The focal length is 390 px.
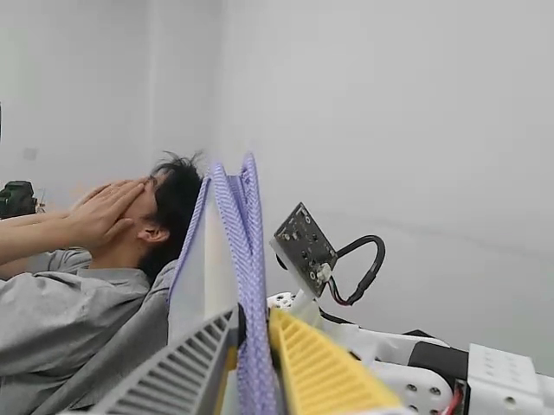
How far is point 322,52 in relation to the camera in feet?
3.928

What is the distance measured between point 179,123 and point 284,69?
0.718 meters

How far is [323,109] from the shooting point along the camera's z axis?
1200 millimetres

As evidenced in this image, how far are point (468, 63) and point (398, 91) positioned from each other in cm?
18.3

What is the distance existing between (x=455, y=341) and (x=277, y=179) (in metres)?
0.759

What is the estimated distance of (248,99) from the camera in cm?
152.0

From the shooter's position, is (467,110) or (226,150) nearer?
(467,110)

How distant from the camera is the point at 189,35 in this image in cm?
179.4

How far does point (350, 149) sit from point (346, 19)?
1.191 ft

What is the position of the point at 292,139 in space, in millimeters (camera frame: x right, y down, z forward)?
(80, -217, 1318)

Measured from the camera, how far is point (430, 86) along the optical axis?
2.979 ft

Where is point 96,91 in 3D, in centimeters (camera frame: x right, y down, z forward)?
(-78.1, -51.4, 179.4)

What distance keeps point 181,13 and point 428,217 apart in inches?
57.88

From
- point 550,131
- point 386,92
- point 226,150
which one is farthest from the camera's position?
point 226,150

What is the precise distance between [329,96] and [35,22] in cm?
134.0

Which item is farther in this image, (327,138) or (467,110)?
(327,138)

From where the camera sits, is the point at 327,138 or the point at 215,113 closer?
the point at 327,138

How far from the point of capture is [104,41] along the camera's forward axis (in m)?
1.783

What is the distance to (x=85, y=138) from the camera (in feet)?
5.890

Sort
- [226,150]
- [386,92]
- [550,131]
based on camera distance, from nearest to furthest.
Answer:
[550,131] → [386,92] → [226,150]

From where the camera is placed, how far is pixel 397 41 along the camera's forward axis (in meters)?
0.970

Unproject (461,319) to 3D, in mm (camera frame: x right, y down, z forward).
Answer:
(420, 251, 859)

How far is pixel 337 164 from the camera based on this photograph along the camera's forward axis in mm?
1155
